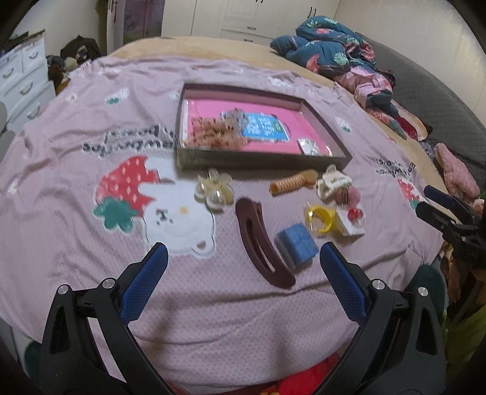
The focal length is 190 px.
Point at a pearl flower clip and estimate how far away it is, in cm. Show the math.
Position in the image: (214, 188)
Edges: (196, 185), (234, 195)
Apparent size = √((234 - 196)² + (195 - 185)²) = 39 px
Real size ≈ 4.6 cm
Depth = focal length · real size / apparent size = 190 · 4.6 / 39 = 22.4 cm
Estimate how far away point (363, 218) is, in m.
0.260
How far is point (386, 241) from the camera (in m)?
0.237
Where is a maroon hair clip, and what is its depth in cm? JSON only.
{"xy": [261, 246], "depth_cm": 18.7}
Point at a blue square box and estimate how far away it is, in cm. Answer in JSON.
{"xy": [296, 243], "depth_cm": 18.5}
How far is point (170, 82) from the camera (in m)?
0.378
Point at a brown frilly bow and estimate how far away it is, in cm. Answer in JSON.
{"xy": [213, 134], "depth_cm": 26.8}
